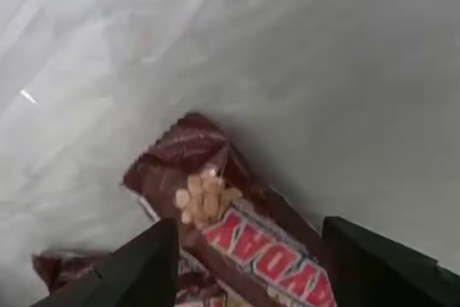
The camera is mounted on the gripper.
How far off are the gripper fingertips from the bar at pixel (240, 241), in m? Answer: around 0.006 meters
